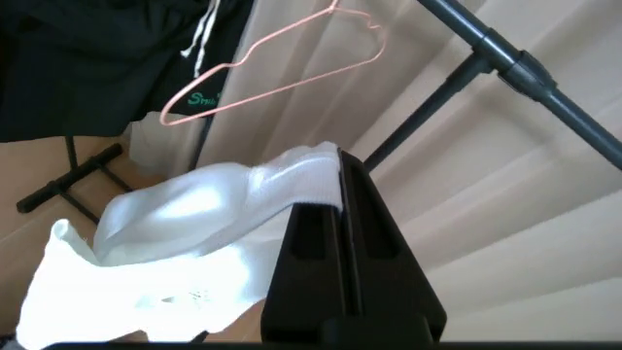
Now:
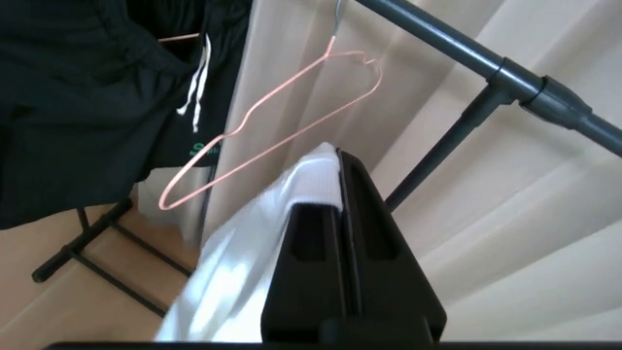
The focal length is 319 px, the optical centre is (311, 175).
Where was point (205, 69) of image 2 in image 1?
[214, 13]
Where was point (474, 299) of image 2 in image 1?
[438, 274]
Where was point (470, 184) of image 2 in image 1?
[450, 161]
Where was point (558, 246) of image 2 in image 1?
[519, 228]
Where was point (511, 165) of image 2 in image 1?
[489, 147]
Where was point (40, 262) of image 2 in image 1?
[25, 193]
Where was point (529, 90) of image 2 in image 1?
[506, 61]
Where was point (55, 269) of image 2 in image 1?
[40, 203]
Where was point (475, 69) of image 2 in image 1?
[464, 36]
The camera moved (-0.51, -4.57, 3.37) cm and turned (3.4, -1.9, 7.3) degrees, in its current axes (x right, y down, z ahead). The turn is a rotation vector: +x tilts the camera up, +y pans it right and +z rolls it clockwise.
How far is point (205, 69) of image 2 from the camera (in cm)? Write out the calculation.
Same point in image 1: (214, 13)
Lens distortion: small
Without the rotation = (214, 13) rotated by (-3.4, 1.9, -7.3) degrees = (210, 50)
Parallax in y = 50 - 69 = -19 px
Pixels from centre = 50 - 175 = -125 px
Depth = (focal length * move down - pixels from centre * move ahead) / parallax = (319 * (-4.57) - (-125) * 3.37) / (-19) = (-1457.83 - (-421.25)) / (-19) = -1036.58 / (-19) = 54.6 cm
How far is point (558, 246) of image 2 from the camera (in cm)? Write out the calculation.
Same point in image 1: (519, 228)
Lens distortion: small
Without the rotation = (519, 228) rotated by (-3.4, 1.9, -7.3) degrees = (543, 220)
Parallax in y = 220 - 246 = -26 px
Pixels from centre = 220 - 175 = 45 px
Depth = (focal length * move down - pixels from centre * move ahead) / parallax = (319 * (-4.57) - 45 * 3.37) / (-26) = (-1457.83 - 151.65) / (-26) = -1609.48 / (-26) = 61.9 cm
